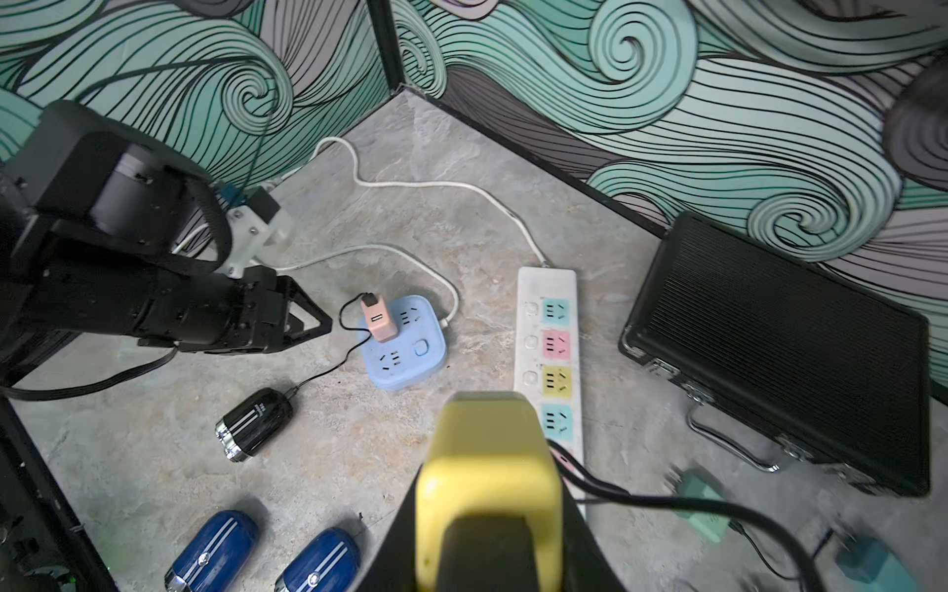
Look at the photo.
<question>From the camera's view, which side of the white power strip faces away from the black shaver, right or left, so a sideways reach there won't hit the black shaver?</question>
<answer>right</answer>
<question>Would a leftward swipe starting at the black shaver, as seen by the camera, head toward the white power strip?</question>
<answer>no</answer>
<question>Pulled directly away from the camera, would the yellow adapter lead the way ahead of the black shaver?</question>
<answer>no</answer>
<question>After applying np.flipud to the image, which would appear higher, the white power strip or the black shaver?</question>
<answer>the black shaver</answer>
